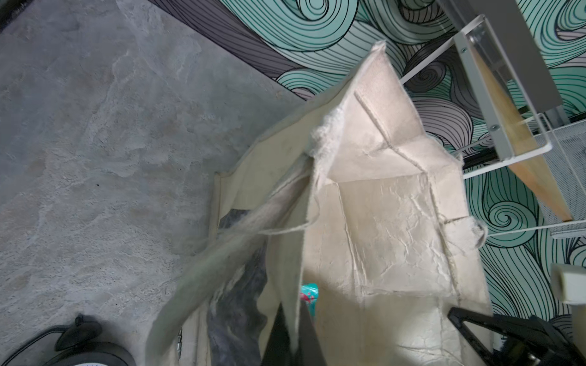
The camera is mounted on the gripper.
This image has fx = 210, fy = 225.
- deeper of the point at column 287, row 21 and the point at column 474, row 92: point at column 287, row 21
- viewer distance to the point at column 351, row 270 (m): 0.33
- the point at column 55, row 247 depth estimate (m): 0.25
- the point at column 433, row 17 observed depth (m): 0.46
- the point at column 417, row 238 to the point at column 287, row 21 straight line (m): 0.48
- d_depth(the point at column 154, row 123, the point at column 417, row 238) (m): 0.09
